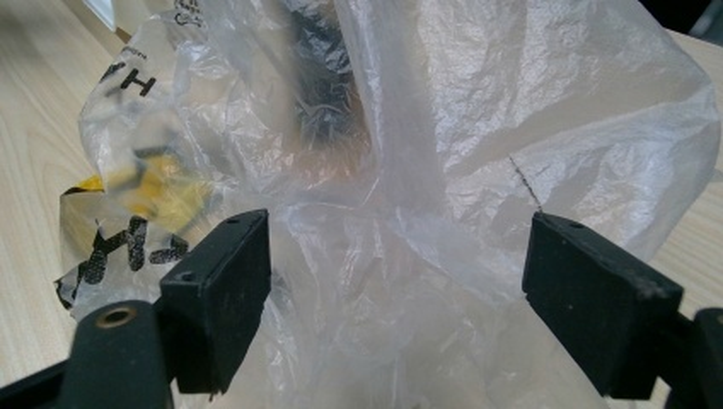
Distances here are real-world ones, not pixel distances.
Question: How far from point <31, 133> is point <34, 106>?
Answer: About 3.4 cm.

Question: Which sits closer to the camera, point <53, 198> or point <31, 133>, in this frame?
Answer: Point <53, 198>.

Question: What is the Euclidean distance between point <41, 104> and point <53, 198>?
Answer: About 10.6 cm.

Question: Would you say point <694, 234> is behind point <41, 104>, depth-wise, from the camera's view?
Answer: No.

